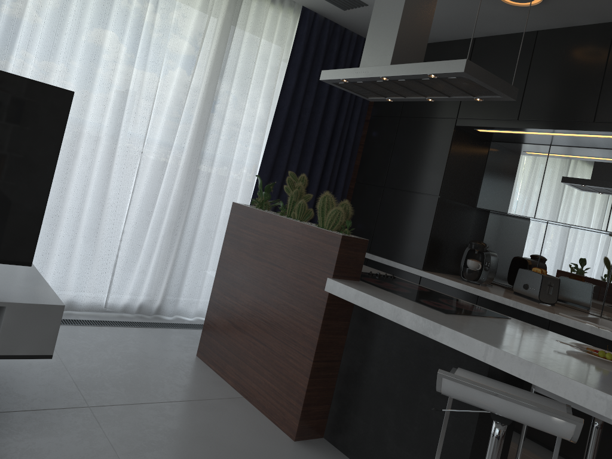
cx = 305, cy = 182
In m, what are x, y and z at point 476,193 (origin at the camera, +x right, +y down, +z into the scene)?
(1.35, 0.09, 4.20)

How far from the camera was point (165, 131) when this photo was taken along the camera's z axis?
146 inches

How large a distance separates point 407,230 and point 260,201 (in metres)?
1.46

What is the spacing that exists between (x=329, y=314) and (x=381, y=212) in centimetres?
201

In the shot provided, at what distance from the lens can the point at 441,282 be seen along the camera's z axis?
3.73 metres

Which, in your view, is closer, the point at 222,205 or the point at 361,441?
the point at 361,441

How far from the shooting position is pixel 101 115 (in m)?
3.41

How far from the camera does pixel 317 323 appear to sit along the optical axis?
244 cm

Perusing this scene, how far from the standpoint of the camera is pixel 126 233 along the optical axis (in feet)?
11.9

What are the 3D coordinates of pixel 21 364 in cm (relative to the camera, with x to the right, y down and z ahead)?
(-137, 87, 254)

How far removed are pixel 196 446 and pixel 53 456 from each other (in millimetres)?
543

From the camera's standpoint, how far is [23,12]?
10.0 feet

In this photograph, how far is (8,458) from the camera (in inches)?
70.8

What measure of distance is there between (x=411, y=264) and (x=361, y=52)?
1.89 meters

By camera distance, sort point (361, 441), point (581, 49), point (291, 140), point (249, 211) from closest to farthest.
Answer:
point (361, 441), point (249, 211), point (581, 49), point (291, 140)

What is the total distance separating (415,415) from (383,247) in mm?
2169

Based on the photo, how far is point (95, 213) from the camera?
3.45 meters

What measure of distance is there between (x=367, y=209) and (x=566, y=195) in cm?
153

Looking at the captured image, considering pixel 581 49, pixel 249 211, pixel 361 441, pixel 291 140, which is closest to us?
pixel 361 441

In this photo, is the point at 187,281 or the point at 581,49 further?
the point at 187,281

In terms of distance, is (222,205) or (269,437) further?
(222,205)

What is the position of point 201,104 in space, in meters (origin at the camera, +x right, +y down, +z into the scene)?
(-0.77, -0.57, 3.86)

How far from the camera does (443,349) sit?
2.10 meters
